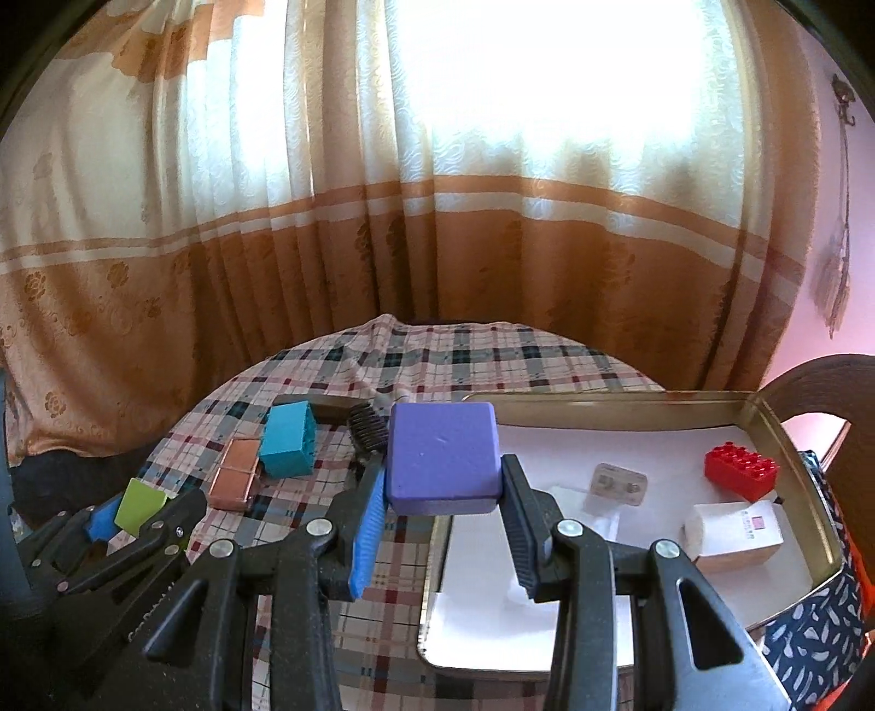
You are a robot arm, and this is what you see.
How far away from the viewer does the tray located at x=575, y=411 sit (centimetres)?
=> 25.8 centimetres
2 centimetres wide hole, the purple block located at x=444, y=460 pass or not
Answer yes or no.
=> no
From this vantage point, how far off is the teal block located at x=287, y=453 (centimetres)?
=> 24.3 centimetres
Guess how far the purple block located at x=444, y=460 is from the lens. Measure in centimetres.
=> 11.0 centimetres
distance the tray located at x=575, y=411 and the purple block located at x=444, y=460
Measure in centimetres.
=> 18.3 centimetres
